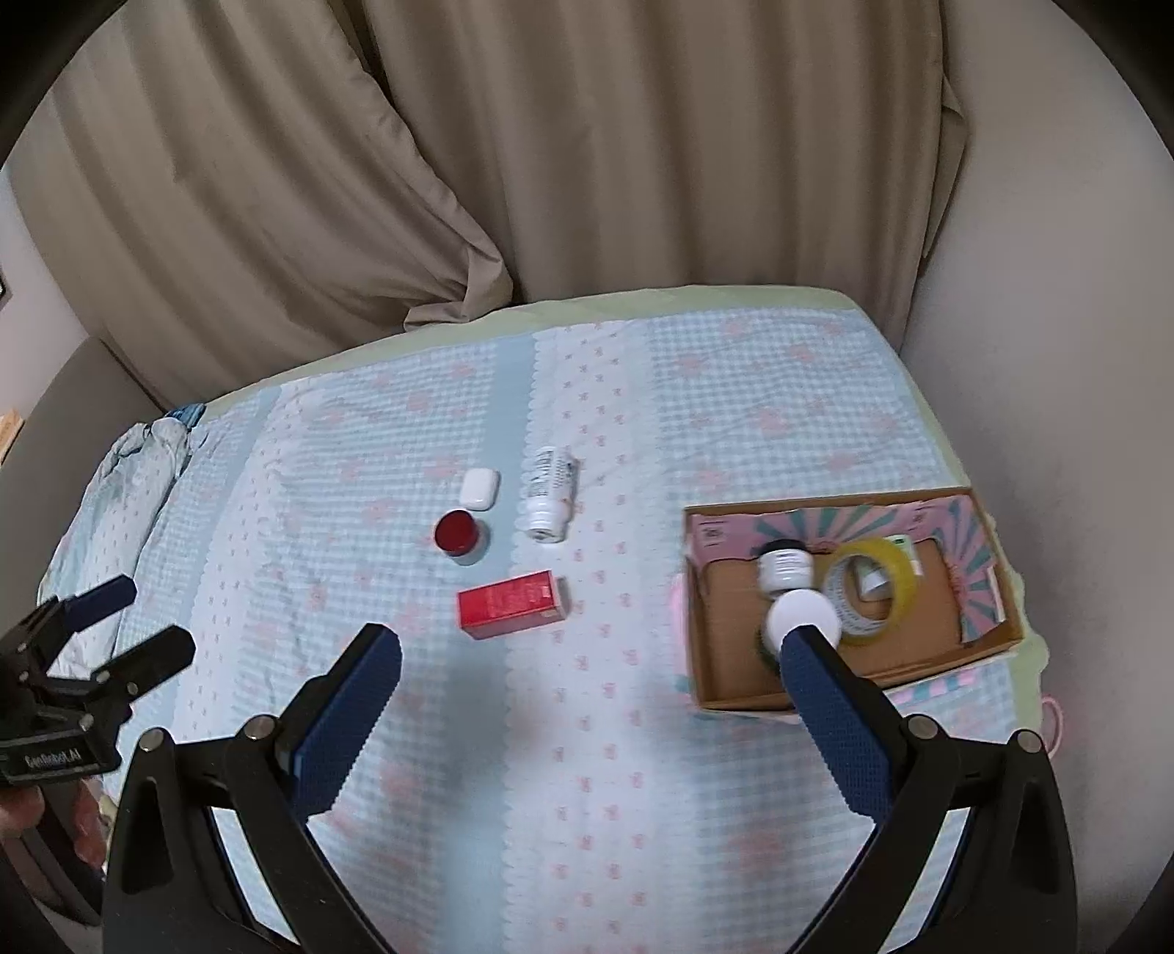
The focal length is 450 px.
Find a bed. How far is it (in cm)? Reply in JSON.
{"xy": [734, 845], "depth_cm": 29.5}
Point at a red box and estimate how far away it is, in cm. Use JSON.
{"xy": [512, 604], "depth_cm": 43.6}
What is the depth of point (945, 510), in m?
0.359
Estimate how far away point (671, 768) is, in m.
0.352
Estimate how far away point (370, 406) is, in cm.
70.2
